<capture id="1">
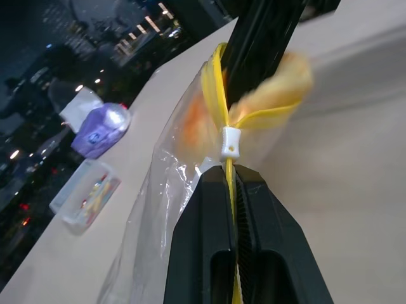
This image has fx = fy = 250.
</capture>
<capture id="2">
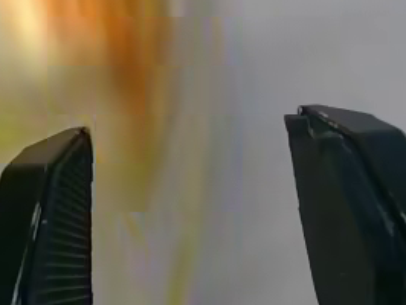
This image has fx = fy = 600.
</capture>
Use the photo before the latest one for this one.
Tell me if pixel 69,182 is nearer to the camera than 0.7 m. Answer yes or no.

Yes.

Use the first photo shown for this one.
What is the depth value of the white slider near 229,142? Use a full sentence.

The camera is separated from the white slider near 229,142 by 0.099 m.

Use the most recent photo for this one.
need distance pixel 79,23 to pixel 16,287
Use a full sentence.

The Euclidean distance from pixel 79,23 to pixel 16,287 measures 0.166 m.

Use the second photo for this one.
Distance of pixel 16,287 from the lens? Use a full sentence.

Pixel 16,287 appears at a camera distance of 0.064 m.

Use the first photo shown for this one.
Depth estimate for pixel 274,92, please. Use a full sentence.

Pixel 274,92 appears at a camera distance of 0.117 m.

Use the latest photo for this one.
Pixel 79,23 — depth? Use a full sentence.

Pixel 79,23 appears at a camera distance of 0.216 m.

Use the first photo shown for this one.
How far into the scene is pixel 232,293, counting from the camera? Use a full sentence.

The camera sees pixel 232,293 at a depth of 0.064 m.

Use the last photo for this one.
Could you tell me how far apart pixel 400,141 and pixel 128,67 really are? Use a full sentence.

Between pixel 400,141 and pixel 128,67, the distance is 0.155 m.

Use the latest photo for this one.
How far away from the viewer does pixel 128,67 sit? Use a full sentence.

The range from the camera to pixel 128,67 is 0.221 m.

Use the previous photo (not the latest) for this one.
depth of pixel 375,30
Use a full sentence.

The depth of pixel 375,30 is 0.230 m.

